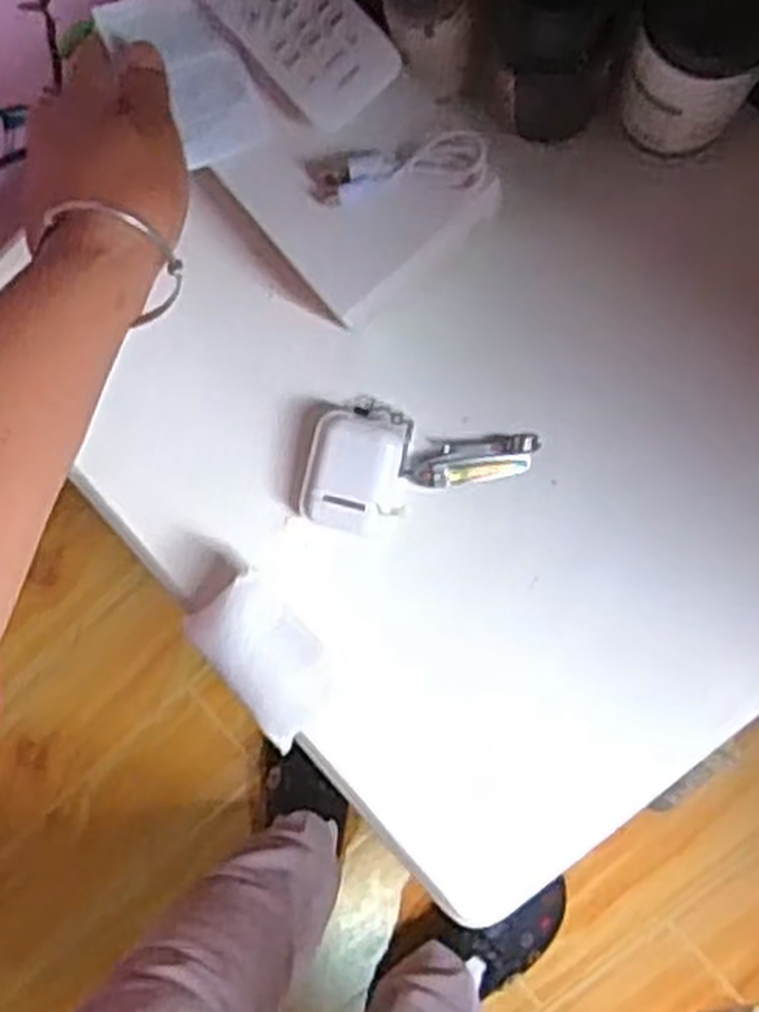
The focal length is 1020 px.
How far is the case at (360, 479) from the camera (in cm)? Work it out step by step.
Endpoints: (367, 415), (341, 531)
Real span ~ 6.0 cm
Apparent span = sqrt((367 - 341)**2 + (531 - 415)**2) = 119 px
Distance = focal length * real span / apparent span = 1020 * 6.0 / 119 = 51.4 cm
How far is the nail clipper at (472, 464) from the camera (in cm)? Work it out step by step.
Endpoints: (404, 466), (534, 455)
Real span ~ 6.6 cm
Apparent span = sqrt((534 - 404)**2 + (466 - 455)**2) = 130 px
Distance = focal length * real span / apparent span = 1020 * 6.6 / 130 = 51.8 cm
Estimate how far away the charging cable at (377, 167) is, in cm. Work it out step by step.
Endpoints: (306, 176), (488, 157)
Real span ~ 8.0 cm
Apparent span = sqrt((488 - 306)**2 + (176 - 157)**2) = 183 px
Distance = focal length * real span / apparent span = 1020 * 8.0 / 183 = 44.6 cm
